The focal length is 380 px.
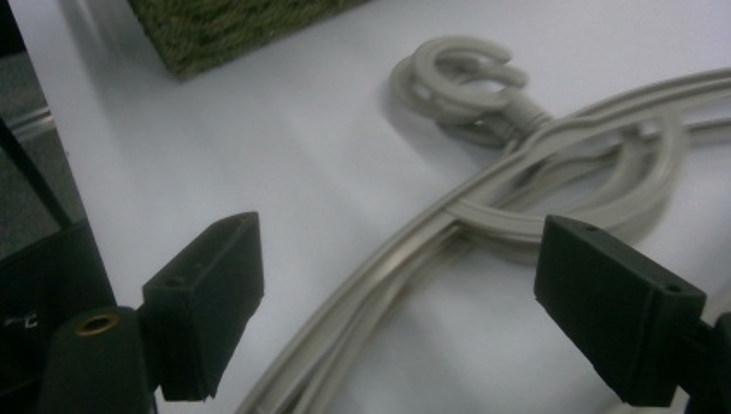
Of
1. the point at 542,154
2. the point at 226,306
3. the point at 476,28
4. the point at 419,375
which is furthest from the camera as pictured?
the point at 476,28

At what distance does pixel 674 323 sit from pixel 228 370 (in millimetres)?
151

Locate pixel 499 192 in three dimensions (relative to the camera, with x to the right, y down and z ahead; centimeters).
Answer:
(6.7, -0.7, 18.6)

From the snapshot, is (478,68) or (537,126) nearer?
(537,126)

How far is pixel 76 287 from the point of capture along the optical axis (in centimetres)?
26.2

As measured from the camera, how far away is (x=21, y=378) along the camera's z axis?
0.22m

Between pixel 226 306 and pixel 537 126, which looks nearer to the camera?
pixel 226 306

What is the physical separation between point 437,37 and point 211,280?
0.750ft

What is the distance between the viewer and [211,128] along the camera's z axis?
0.21 metres

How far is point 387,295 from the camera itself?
6.58 inches

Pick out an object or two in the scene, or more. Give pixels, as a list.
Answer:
- hooks [457,78]

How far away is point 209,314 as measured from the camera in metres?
0.07

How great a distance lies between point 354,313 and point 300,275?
0.03 meters

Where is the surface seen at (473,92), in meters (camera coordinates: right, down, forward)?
(0.056, -0.060, 0.194)

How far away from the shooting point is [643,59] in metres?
0.23

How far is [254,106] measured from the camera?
220 mm

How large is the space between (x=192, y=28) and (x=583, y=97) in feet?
0.75

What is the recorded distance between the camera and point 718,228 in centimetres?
18.1
